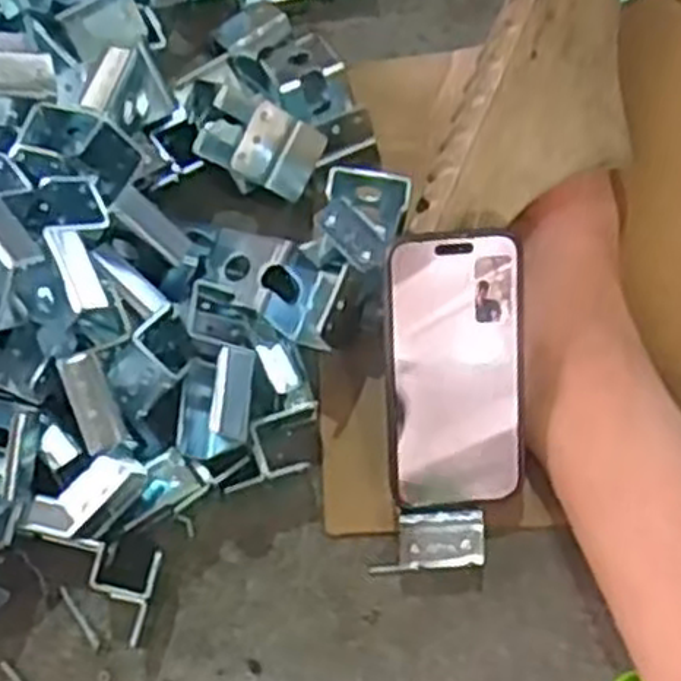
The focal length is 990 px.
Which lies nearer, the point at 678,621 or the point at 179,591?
the point at 678,621

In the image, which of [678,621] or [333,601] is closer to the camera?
[678,621]

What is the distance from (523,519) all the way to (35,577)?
27.6 cm

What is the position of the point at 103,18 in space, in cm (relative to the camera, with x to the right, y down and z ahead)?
(-14.3, -19.4, 58.7)

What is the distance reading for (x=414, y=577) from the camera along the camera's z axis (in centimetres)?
55.3

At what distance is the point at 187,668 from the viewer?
0.534m

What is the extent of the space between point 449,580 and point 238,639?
0.120 m

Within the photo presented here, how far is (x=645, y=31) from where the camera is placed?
55.5 cm

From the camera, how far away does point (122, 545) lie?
0.543m

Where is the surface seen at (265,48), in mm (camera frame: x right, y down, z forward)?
(-49, -188, 630)

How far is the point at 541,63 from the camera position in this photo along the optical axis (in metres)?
0.498

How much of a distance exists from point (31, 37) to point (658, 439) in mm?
413

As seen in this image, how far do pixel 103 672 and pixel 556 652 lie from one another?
246 millimetres

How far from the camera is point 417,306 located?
1.665 ft

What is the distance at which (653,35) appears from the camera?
55.0 cm

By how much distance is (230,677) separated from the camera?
1.752 feet

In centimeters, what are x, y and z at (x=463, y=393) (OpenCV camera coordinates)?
(6.5, 2.8, 52.1)

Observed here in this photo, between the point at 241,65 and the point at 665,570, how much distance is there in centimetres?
38.8

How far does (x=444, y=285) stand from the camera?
507 millimetres

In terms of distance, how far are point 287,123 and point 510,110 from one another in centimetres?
14.1
